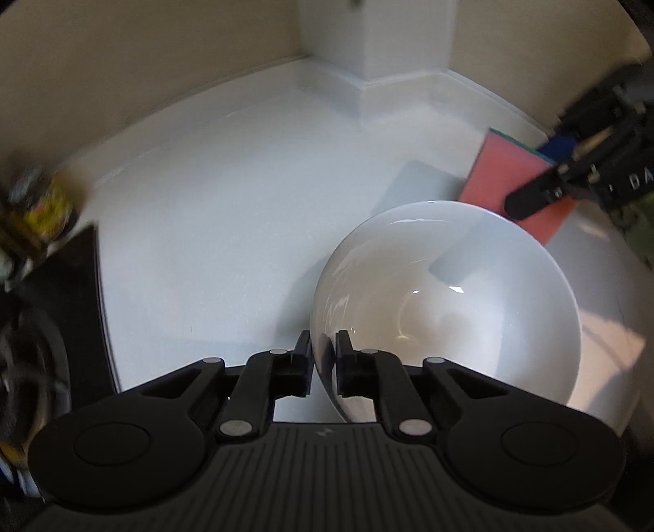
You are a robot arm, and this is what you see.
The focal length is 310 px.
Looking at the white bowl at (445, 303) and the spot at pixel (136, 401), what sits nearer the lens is the spot at pixel (136, 401).
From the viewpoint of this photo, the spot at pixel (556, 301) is 17.0cm away.
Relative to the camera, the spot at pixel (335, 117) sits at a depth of 45.6cm.
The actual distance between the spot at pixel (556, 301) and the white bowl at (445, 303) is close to 8.4cm.
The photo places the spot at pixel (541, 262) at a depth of 17.7cm.
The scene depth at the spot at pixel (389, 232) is 19.9cm.
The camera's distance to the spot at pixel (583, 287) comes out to 28.4cm.
